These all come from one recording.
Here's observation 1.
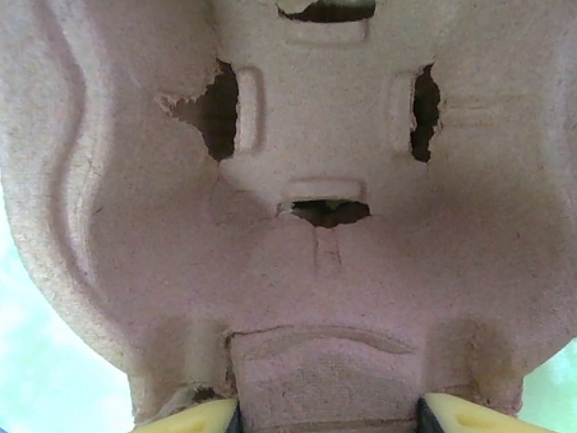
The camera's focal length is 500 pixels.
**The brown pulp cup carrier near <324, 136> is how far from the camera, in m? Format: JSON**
{"answer_m": 0.116}

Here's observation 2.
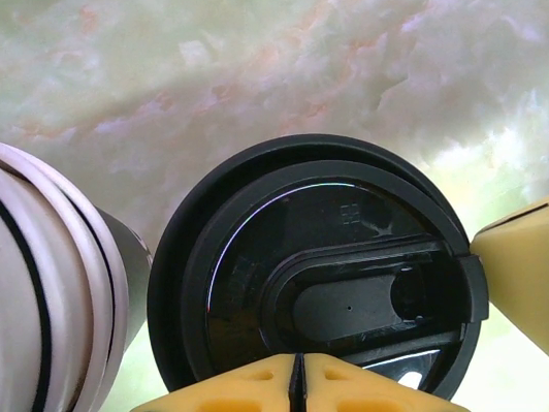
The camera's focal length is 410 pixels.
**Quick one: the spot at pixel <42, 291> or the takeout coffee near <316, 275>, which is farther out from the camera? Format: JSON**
{"answer": "takeout coffee near <316, 275>"}

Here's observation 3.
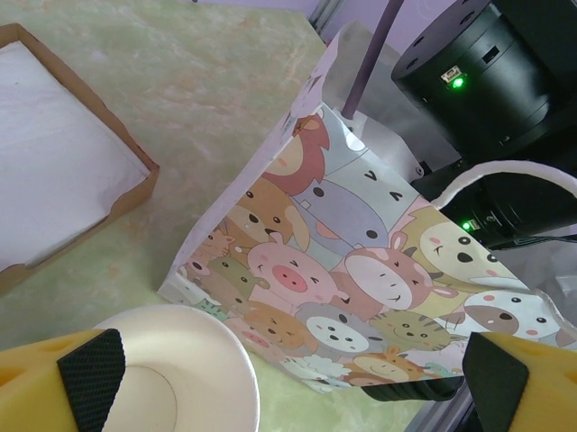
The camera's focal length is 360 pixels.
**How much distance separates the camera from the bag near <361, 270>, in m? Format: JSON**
{"answer_m": 0.207}

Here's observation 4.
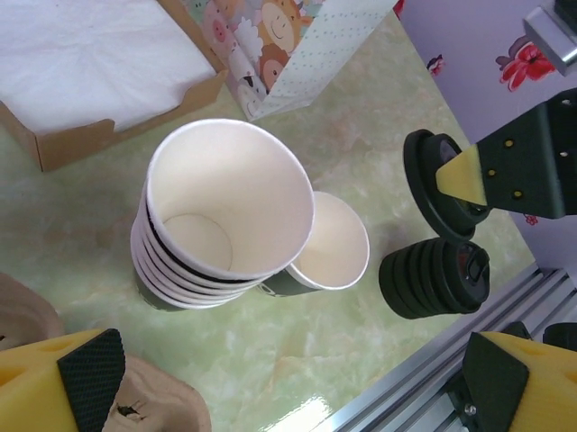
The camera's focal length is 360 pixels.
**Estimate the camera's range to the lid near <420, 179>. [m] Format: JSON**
{"answer_m": 0.235}

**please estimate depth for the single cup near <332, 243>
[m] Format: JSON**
{"answer_m": 0.354}

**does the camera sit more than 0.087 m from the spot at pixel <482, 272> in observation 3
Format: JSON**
{"answer": true}

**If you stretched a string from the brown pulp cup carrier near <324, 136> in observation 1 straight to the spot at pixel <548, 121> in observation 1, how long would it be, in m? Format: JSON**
{"answer_m": 0.050}

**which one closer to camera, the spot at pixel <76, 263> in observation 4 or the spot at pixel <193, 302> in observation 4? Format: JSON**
{"answer": "spot at pixel <193, 302> in observation 4"}

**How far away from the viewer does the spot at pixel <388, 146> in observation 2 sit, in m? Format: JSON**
{"answer_m": 0.226}

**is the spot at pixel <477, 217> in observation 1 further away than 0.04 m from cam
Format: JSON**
{"answer": true}

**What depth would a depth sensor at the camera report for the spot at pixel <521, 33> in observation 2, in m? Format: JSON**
{"answer_m": 0.239}

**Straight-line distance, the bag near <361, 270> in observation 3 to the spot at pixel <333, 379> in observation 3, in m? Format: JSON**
{"answer_m": 0.175}

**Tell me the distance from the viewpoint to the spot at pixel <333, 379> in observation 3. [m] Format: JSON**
{"answer_m": 0.332}

